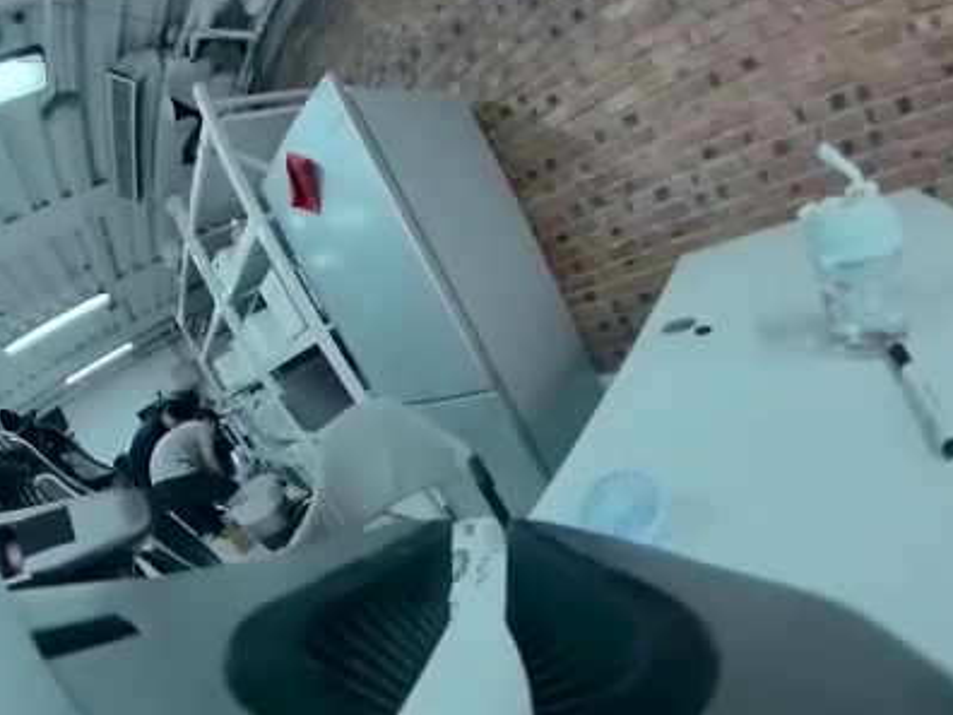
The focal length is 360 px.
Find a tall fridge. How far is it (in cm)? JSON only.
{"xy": [417, 253], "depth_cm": 80.9}
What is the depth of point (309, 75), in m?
1.496
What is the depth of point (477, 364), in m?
0.875
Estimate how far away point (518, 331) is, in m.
1.022
